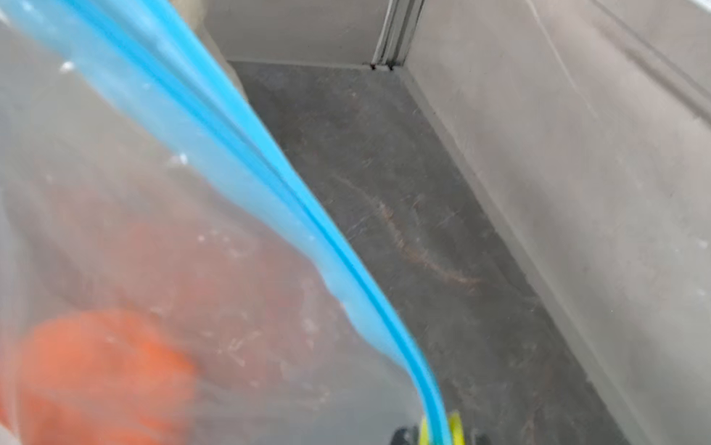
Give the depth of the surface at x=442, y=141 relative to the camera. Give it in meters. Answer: It's roughly 0.576 meters from the lens.
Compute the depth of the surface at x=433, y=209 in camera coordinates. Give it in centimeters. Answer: The depth is 49.3 centimeters.
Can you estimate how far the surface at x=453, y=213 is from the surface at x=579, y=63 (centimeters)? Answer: The distance is about 18.7 centimeters.
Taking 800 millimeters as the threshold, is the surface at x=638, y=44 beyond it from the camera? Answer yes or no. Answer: No
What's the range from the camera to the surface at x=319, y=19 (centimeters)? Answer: Somewhere near 65.9 centimeters.
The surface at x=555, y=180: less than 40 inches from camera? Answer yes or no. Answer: Yes
